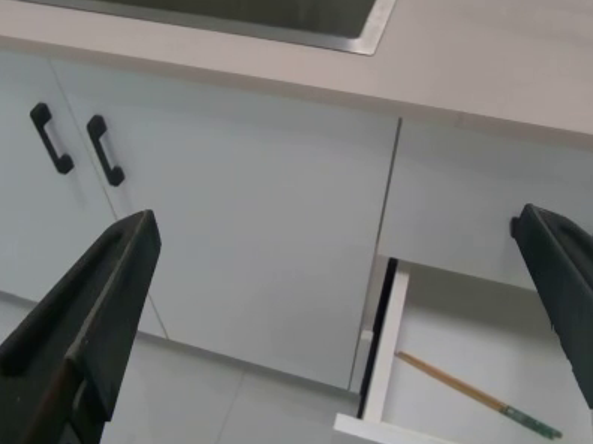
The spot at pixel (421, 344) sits 0.701m from the camera.
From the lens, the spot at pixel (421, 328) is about 0.717m away.
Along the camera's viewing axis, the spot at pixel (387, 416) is 0.633m out.
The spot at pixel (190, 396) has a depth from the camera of 0.960m.
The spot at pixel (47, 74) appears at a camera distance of 0.512m.
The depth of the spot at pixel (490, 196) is 0.456m.
